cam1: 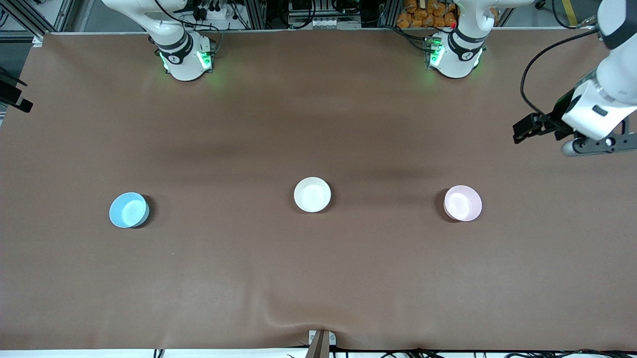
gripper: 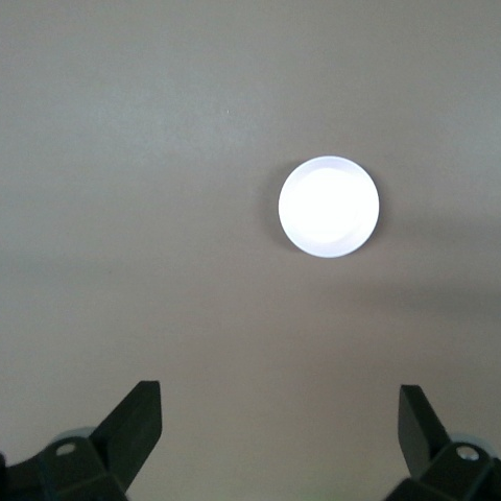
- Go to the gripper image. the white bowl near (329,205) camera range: 52 centimetres.
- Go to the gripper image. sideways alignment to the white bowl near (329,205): 4 centimetres to the right.
